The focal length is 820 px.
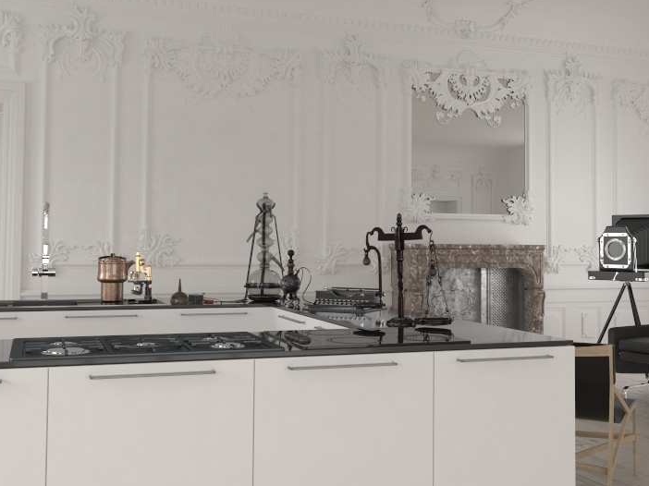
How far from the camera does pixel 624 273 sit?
701cm

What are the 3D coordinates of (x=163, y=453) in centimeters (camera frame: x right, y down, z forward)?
(-49, 64, 251)

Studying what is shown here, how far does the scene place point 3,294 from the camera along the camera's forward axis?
6.98 m

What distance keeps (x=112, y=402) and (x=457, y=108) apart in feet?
21.5

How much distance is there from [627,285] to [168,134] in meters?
4.32

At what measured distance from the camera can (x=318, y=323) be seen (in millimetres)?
3960

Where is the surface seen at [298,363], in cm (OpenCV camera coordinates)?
(-8, 39, 265)

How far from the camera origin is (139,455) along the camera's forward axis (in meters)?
2.49

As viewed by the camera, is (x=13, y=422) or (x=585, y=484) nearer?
(x=13, y=422)

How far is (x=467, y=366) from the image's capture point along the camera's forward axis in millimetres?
2860

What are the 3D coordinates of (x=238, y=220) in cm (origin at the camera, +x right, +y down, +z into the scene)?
(-81, -21, 767)

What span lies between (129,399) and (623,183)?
25.7ft

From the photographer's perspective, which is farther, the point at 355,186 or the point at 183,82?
the point at 355,186

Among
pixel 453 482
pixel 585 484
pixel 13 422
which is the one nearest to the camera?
pixel 13 422

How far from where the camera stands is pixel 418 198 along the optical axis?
828cm

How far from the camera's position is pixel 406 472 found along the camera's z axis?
9.13ft

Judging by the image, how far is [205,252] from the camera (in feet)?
24.8

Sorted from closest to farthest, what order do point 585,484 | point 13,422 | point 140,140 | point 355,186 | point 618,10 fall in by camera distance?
point 13,422 < point 585,484 < point 140,140 < point 355,186 < point 618,10

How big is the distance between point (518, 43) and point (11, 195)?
5.33m

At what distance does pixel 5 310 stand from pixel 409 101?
502 cm

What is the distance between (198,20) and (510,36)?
11.0ft

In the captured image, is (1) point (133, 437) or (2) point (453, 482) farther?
(2) point (453, 482)

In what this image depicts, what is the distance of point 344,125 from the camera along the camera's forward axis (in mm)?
8023
